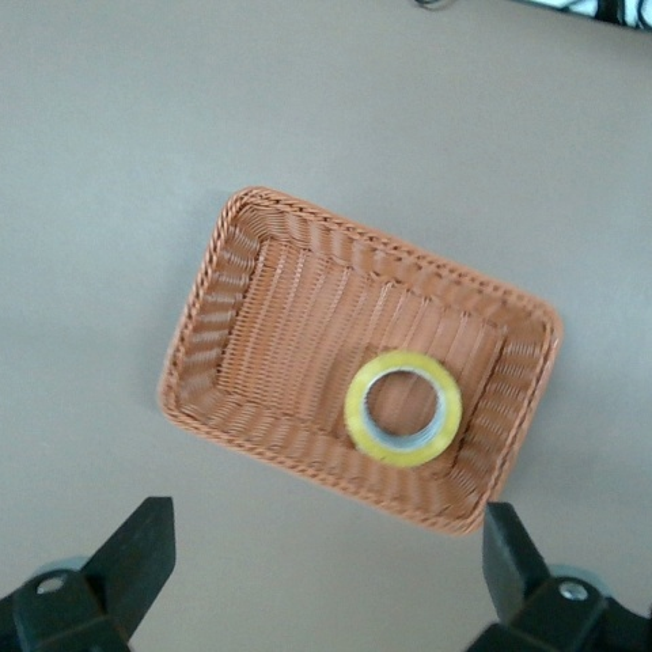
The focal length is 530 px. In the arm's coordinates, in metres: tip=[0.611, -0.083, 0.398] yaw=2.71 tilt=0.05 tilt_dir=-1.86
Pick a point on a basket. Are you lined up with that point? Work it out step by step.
Basket: at (230, 360)
Spot straight below the gripper: (356, 380)
Offset right in the image ≈ -0.136 m
Offset up in the image ≈ 0.020 m
Image right, in the arm's axes = (cos(yaw), sin(yaw)) = (cos(2.71), sin(2.71)) = (-0.908, 0.418)
Image up, in the arm's axes = (-sin(yaw), cos(yaw)) = (-0.418, -0.908)
Move = offset right · image right + offset up · image up = -0.136 · (-0.908, 0.418) + 0.020 · (-0.418, -0.908) = (0.115, -0.075) m
Goal = tip + move = (0.611, -0.083) + (0.115, -0.075) = (0.726, -0.158) m
Length of the move = √(0.115² + (-0.075)²) = 0.137 m
Lined up (within 0.02 m)? 0.137 ≥ 0.02, so no
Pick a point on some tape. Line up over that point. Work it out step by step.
Tape: at (402, 409)
Spot straight below the gripper: (356, 380)
Offset right in the image ≈ 0.049 m
Offset up in the image ≈ -0.037 m
Image right, in the arm's axes = (cos(yaw), sin(yaw)) = (cos(2.71), sin(2.71)) = (-0.908, 0.418)
Image up, in the arm's axes = (-sin(yaw), cos(yaw)) = (-0.418, -0.908)
Move = offset right · image right + offset up · image up = 0.049 · (-0.908, 0.418) + (-0.037) · (-0.418, -0.908) = (-0.029, 0.054) m
Goal = tip + move = (0.611, -0.083) + (-0.029, 0.054) = (0.582, -0.029) m
Length of the move = √((-0.029)² + 0.054²) = 0.061 m
Lined up to begin with (within 0.02 m)? 0.061 ≥ 0.02, so no
